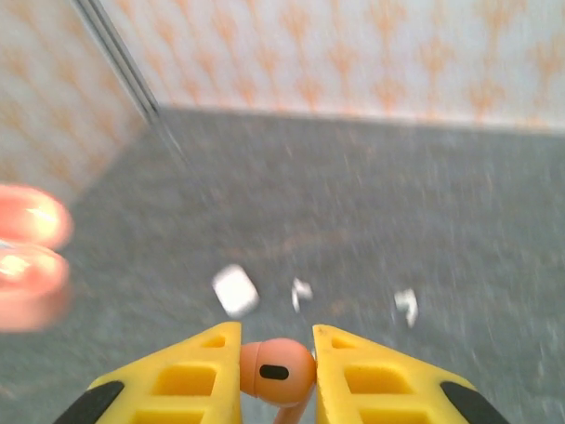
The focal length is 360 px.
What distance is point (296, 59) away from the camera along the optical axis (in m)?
0.624

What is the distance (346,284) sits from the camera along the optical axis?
433 millimetres

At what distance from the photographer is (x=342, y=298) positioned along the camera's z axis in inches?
16.70

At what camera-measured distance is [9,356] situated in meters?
0.490

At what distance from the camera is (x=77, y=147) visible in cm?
75.7

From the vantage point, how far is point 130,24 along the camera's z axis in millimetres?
725

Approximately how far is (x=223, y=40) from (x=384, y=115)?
0.322 meters

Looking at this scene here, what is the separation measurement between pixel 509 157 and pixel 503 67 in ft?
0.411

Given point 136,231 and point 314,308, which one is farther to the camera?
point 136,231

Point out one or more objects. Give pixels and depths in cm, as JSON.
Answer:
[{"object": "coral-pink earbud", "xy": [277, 370], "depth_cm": 8.0}]

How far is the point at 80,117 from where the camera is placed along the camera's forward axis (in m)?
0.750

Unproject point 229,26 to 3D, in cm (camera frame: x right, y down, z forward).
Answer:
(-9.2, -32.6, 62.9)

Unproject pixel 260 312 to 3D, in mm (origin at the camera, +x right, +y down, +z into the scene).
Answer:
(-26, 121, 437)

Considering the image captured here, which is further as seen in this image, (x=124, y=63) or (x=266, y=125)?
(x=124, y=63)

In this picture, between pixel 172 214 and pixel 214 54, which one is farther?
pixel 214 54

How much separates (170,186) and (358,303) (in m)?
0.390

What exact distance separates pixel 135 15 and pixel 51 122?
26.7cm

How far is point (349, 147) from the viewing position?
58.7 centimetres
